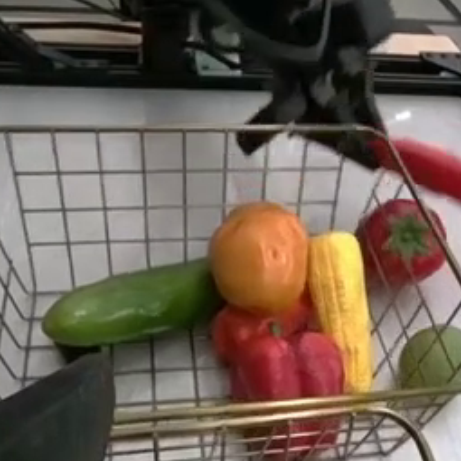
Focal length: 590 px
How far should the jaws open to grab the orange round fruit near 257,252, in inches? Approximately 2.4 inches.
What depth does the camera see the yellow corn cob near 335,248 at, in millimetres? Its depth is about 391 millimetres.
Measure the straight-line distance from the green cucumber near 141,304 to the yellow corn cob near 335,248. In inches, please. It's about 5.2 inches.
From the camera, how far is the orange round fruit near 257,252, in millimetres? About 359 millimetres from the camera.
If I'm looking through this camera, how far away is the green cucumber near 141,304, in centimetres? I'd estimate 38.8 centimetres.
